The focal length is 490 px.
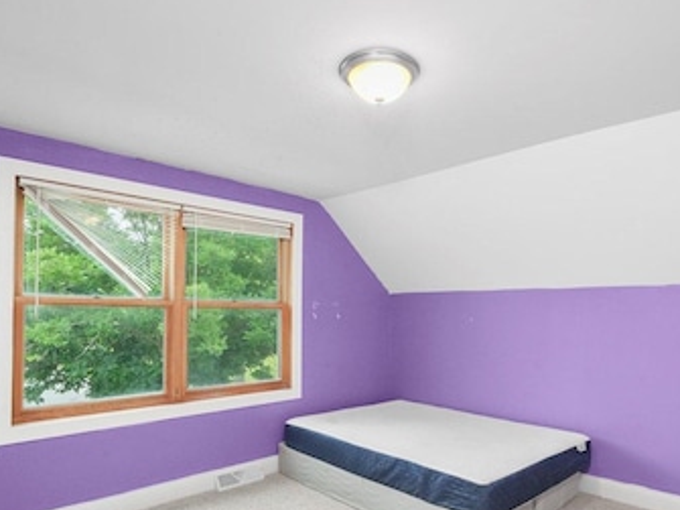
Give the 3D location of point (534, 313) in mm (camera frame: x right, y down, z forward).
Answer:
(1580, 494, 3802)

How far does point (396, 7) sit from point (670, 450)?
3125 millimetres

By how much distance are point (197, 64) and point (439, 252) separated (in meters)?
2.54

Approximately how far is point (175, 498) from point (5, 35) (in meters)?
2.80

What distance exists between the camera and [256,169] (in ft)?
11.9

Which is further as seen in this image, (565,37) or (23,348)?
(23,348)

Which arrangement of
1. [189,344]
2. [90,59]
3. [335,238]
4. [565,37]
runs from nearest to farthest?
[565,37]
[90,59]
[189,344]
[335,238]

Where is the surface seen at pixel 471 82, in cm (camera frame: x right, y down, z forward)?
(60, -75, 225)

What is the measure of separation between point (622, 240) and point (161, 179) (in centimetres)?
309

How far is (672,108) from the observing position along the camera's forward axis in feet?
7.74

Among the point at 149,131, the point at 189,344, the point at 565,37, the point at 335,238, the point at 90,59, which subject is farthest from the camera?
the point at 335,238

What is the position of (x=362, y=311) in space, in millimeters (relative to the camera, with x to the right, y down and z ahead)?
(241, 580, 4696)

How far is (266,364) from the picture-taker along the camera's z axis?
416 centimetres

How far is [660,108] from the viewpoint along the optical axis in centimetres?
236

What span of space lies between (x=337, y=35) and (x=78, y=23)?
0.92 meters

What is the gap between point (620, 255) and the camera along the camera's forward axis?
3.16 metres

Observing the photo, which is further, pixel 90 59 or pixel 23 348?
pixel 23 348

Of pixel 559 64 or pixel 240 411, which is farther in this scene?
pixel 240 411

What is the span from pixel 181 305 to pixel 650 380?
3.28 m

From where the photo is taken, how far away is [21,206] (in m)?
3.09

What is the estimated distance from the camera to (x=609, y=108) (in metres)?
2.41

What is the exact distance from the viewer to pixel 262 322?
13.8 ft

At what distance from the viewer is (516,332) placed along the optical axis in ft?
12.8
